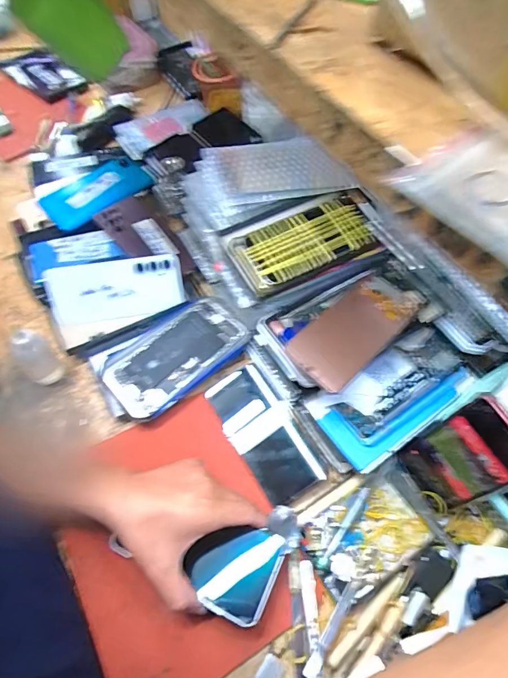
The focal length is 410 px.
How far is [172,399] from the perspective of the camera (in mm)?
470

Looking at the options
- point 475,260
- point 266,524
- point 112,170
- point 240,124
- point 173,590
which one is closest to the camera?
point 475,260

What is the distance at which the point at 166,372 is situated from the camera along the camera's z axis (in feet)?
1.58

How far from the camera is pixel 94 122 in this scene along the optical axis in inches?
27.70

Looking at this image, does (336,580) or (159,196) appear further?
(159,196)

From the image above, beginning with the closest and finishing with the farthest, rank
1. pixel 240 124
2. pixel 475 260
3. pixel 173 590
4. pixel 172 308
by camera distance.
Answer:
pixel 475 260, pixel 173 590, pixel 172 308, pixel 240 124

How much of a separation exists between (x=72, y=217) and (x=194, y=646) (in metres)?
0.53

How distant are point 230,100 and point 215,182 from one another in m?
0.37

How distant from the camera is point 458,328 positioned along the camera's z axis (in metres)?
0.47

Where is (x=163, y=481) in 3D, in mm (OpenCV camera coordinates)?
(-86, 135, 386)

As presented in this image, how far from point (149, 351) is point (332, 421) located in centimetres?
23.1

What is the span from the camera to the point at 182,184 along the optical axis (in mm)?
494

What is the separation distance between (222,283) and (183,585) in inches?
13.83

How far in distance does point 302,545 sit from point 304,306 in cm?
25.4

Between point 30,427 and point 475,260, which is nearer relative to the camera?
point 475,260

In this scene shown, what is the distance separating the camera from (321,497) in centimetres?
43.9

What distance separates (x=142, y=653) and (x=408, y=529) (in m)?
0.28

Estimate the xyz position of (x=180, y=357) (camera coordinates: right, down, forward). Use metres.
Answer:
(-0.089, 0.023, 0.491)

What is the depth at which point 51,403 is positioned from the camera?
484 mm

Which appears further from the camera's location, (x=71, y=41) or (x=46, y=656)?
(x=71, y=41)

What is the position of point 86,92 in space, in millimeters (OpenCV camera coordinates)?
(-304, -447, 736)

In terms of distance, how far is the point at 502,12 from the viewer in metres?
0.11

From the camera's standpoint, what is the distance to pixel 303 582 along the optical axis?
397 mm
